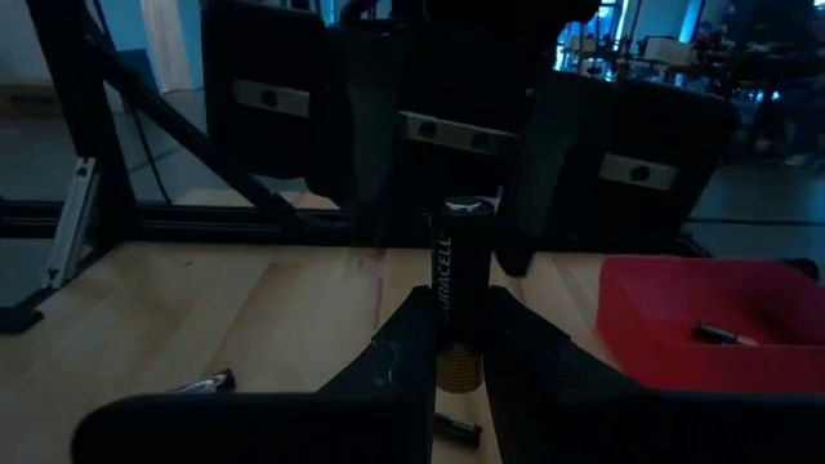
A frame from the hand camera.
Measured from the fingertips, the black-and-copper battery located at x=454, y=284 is 1.5 centimeters away.
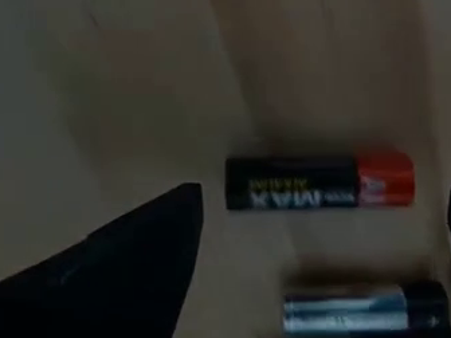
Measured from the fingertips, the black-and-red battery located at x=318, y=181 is 0.5 centimeters away.
